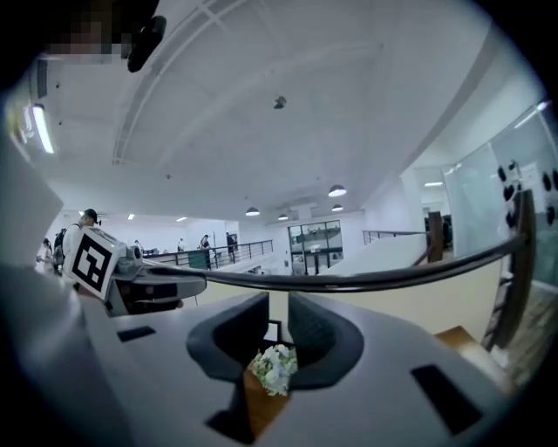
[INFO] measured depth of point (188, 294): 0.15 meters
[INFO] point (171, 153) compared to point (227, 195), nearer: point (171, 153)
[INFO] closer one (point (309, 187), point (364, 304)): point (364, 304)
[INFO] camera depth of point (203, 164): 3.14 meters
[INFO] Euclidean point (309, 187)–point (261, 117): 3.41 meters
